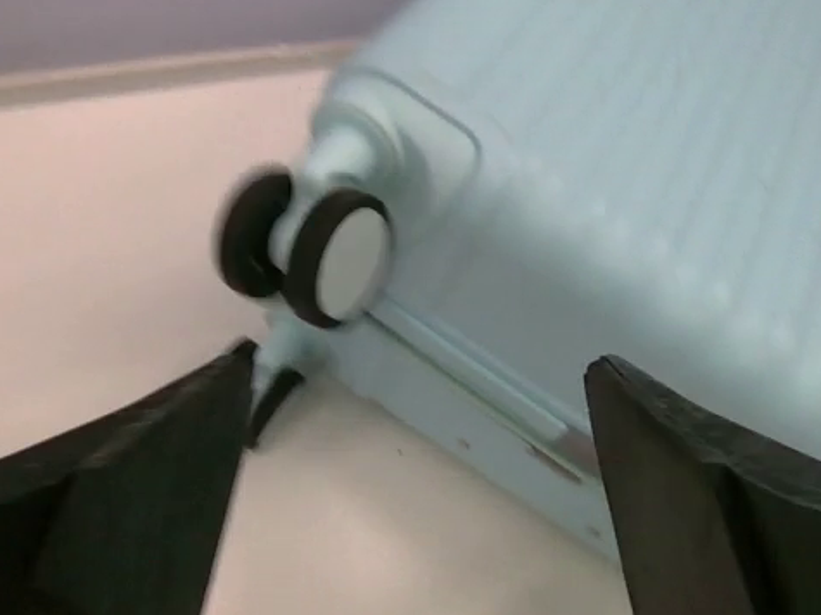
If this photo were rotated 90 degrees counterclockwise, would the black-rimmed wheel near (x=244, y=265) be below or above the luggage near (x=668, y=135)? Below.
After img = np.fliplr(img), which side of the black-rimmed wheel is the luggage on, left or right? Left.
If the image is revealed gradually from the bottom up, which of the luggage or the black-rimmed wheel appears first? The black-rimmed wheel.
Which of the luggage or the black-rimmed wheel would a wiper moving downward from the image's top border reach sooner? The luggage.
